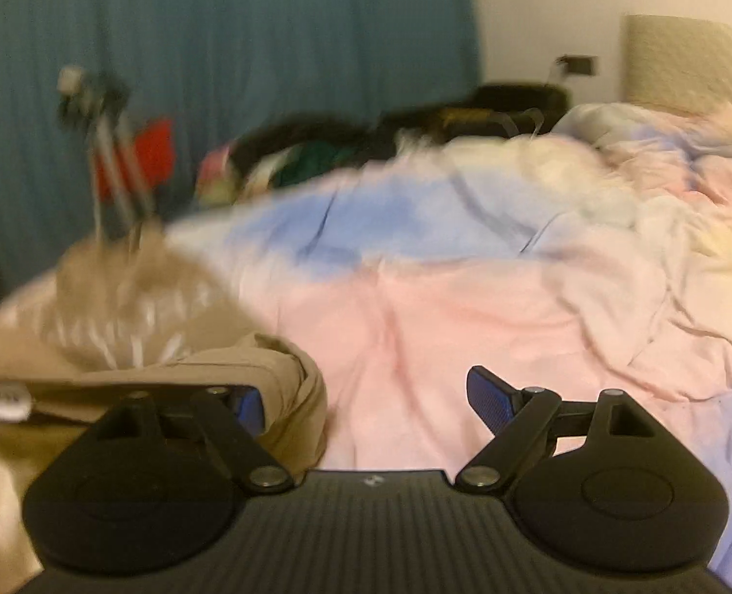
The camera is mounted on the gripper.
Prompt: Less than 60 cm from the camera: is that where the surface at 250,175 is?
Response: No.

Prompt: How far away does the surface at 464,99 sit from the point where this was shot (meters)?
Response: 1.74 m.

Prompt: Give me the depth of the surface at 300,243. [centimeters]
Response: 44 cm.

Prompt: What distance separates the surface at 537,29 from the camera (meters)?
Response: 1.20 m.

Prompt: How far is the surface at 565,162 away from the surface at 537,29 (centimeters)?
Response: 129 cm.

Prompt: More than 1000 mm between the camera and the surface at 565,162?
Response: No.

